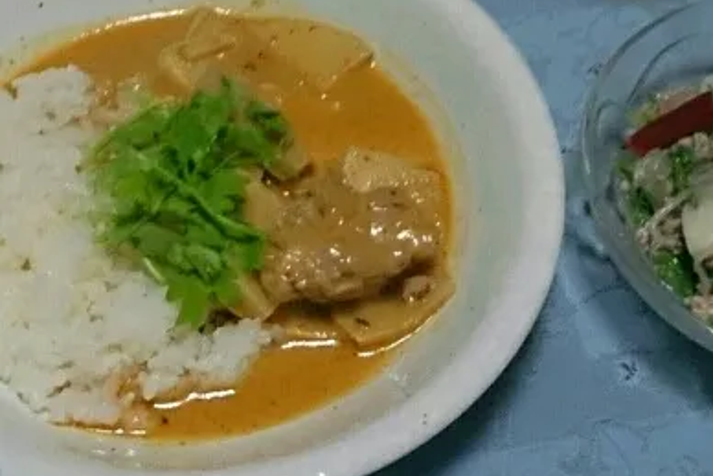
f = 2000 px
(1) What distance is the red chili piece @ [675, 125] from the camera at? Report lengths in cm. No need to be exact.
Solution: That's 77 centimetres.
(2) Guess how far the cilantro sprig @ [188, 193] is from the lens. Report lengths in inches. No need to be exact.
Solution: 28 inches or so.
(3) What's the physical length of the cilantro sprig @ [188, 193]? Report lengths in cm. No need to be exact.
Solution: 8 centimetres end to end.
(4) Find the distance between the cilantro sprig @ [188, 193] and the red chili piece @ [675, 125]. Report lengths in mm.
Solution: Somewhere around 189 millimetres.
